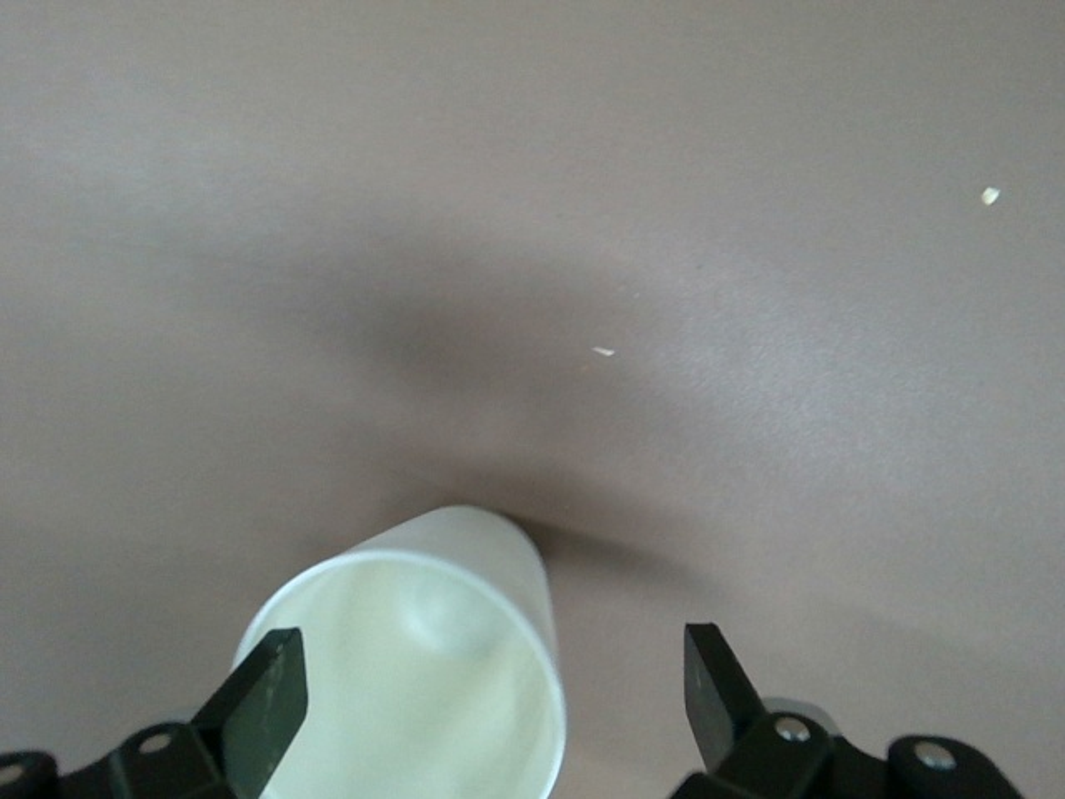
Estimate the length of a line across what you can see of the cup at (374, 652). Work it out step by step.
Real size: about 7.7 cm
Edges: (237, 652), (556, 652)
Size in pixels = 556 - 237 = 319 px
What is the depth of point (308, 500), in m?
0.22
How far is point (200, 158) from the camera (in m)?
0.22
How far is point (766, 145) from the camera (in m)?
0.20
